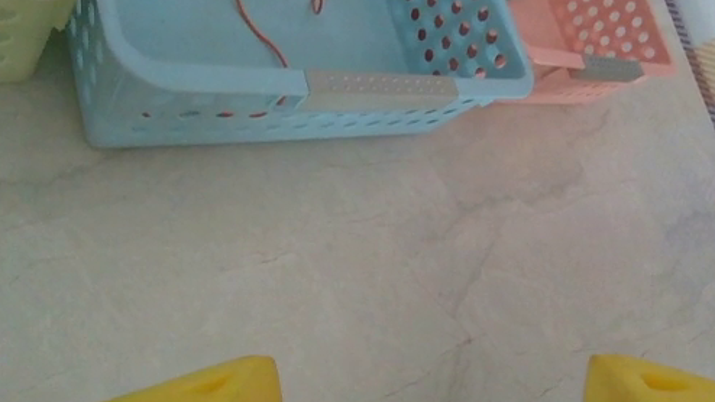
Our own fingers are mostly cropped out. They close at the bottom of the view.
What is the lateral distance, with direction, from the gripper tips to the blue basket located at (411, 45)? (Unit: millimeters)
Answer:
10 mm to the left, roughly.
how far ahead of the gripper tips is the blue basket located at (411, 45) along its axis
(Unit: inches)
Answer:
Approximately 11.5 in.
